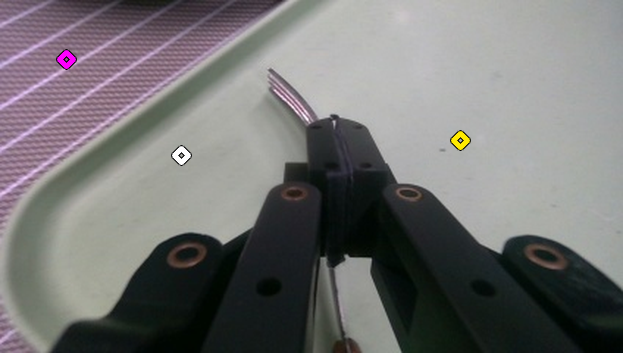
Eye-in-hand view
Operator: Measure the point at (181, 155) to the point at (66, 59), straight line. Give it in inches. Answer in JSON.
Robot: {"value_in": 2.2}
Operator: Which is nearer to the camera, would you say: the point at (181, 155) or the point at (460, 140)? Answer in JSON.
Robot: {"value": "point at (181, 155)"}
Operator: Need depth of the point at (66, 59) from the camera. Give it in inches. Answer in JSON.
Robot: {"value_in": 4.7}
